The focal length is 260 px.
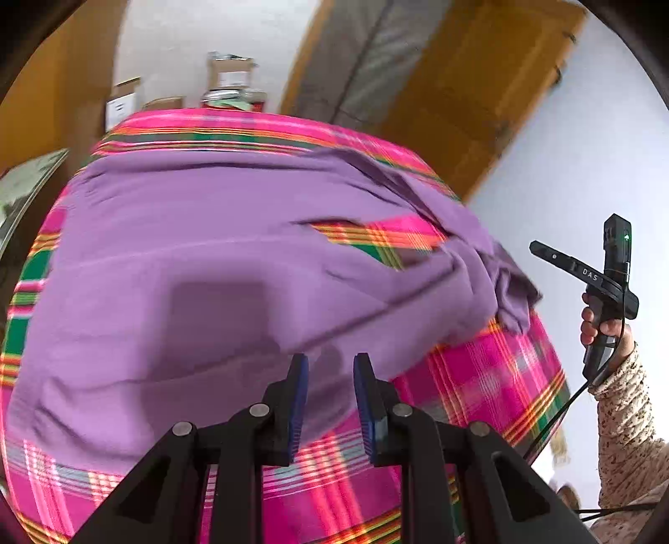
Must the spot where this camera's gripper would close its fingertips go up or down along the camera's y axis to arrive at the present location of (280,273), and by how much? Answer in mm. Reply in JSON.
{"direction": "up", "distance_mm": 50}

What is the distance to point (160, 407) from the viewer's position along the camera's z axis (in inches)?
4.91

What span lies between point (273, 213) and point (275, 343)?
0.129 meters

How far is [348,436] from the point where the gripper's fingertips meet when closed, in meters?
0.077

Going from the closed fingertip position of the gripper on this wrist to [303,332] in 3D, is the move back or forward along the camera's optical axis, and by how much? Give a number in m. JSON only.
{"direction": "forward", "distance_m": 0.061}

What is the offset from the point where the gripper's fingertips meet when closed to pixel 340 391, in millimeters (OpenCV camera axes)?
(6, 34, 40)

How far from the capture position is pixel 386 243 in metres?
0.311

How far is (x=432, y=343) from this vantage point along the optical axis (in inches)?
8.42

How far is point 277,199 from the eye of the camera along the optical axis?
10.38 inches

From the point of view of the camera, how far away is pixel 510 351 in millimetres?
286

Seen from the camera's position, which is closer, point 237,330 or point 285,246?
point 237,330

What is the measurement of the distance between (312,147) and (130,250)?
365 mm

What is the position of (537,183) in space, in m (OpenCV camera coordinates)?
(0.879, -0.471, 0.766)

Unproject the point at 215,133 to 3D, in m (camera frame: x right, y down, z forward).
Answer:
(-0.201, -0.274, 0.348)

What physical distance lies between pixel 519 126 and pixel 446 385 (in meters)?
1.135

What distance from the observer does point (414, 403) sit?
197 mm

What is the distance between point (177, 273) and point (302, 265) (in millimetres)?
106

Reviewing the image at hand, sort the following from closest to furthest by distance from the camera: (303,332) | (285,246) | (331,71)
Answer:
(303,332), (285,246), (331,71)

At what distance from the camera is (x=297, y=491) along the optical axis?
0.129 metres

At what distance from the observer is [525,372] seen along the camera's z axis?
274mm

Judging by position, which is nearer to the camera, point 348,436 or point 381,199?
point 348,436

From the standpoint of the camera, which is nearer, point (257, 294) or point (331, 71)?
point (257, 294)

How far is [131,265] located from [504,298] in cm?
43.2

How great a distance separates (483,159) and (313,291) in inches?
44.66

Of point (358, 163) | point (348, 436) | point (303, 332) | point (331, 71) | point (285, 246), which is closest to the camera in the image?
point (348, 436)

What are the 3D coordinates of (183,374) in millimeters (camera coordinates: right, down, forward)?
(-99, 55, 144)

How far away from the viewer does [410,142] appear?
1379 mm
